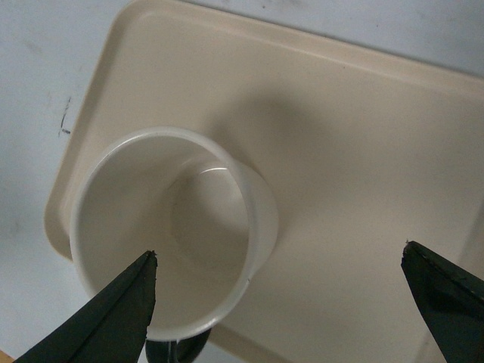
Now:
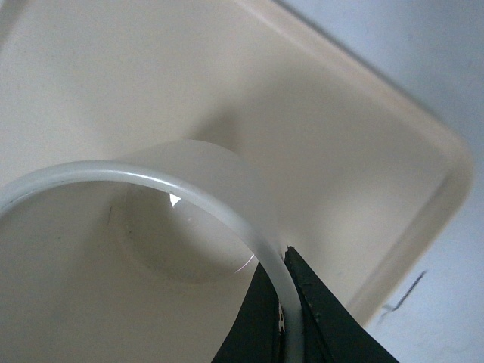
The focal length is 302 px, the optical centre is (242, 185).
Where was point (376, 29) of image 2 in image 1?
[372, 18]
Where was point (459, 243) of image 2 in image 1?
out of view
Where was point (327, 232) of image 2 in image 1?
[386, 215]
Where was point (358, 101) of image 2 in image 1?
[376, 83]
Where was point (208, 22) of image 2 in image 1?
[225, 64]
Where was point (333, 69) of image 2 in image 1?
[342, 64]
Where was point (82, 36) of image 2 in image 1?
[132, 107]
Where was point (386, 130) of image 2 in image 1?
[413, 99]
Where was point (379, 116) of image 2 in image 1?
[401, 88]
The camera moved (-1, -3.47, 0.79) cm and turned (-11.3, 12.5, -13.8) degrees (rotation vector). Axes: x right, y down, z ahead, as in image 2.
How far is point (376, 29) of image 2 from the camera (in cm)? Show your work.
In image 1: (372, 18)
Lens distortion: small
With the camera's turn undone = (372, 18) rotated by (11.3, -12.5, 13.8) degrees = (355, -19)
Parallax in y = -19 - 29 = -48 px
Pixels from centre = -19 - 185 = -204 px
Depth = (focal length * move down - pixels from centre * move ahead) / parallax = (302 * (-3.47) - (-204) * 0.79) / (-48) = (-1047.94 - (-161.16)) / (-48) = -886.78 / (-48) = 18.5 cm
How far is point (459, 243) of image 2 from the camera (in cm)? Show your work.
In image 1: out of view, so can't triangulate
Depth: about 19.4 cm
